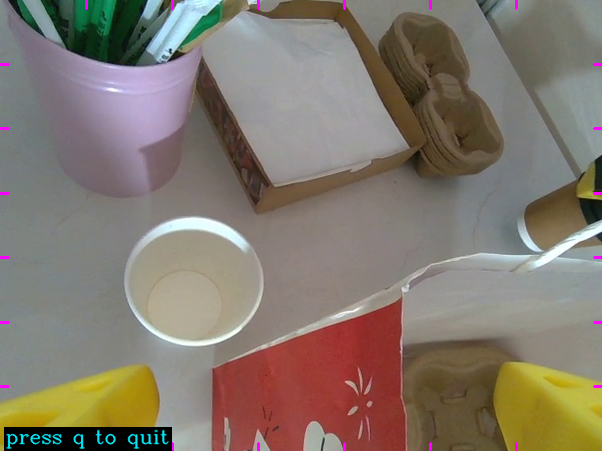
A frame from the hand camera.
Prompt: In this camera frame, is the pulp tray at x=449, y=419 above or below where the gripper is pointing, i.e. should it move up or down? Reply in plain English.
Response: Camera frame says down.

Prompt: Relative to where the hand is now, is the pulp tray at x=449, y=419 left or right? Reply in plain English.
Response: Easy: right.

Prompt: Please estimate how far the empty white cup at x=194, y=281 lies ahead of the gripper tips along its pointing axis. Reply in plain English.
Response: 0.224 metres or so.

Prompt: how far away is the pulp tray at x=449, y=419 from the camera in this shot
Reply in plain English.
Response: It's about 0.321 metres away.

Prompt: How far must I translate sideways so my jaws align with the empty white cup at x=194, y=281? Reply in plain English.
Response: Maybe 0.113 metres left.

